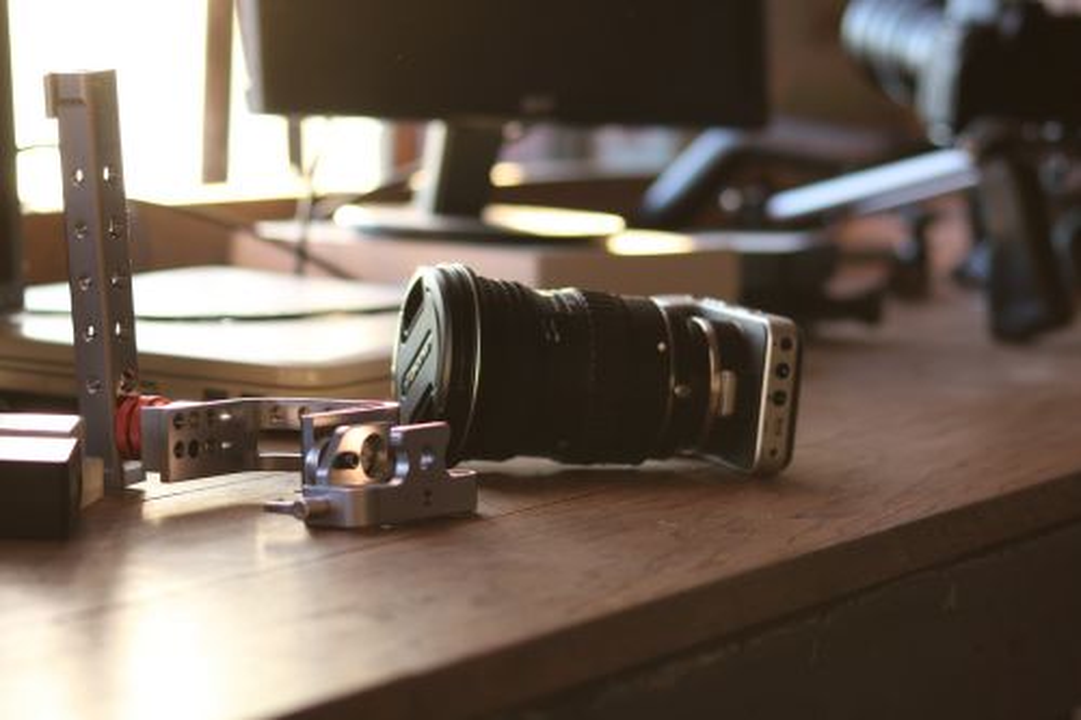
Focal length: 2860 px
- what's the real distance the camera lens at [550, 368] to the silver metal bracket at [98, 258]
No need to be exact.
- 0.2 m.
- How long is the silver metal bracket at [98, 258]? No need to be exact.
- 0.2 m.
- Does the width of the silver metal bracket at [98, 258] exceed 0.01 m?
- Yes.
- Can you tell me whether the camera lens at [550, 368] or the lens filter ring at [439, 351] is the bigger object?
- The camera lens.
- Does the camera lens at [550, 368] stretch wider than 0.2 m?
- No.
